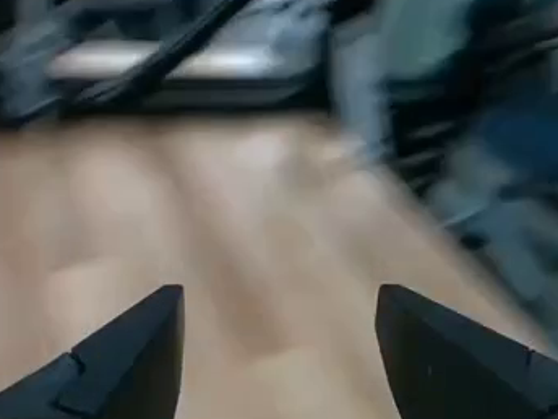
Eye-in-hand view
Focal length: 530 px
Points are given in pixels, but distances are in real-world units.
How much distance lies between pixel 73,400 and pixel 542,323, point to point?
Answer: 41.2 cm
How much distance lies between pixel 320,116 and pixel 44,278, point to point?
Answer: 37.5 cm
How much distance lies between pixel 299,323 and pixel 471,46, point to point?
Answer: 51.2 cm
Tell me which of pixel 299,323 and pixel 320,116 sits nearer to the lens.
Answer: Pixel 299,323
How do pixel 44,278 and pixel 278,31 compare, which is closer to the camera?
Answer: Pixel 44,278
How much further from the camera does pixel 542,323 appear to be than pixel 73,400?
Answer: 34.3 cm
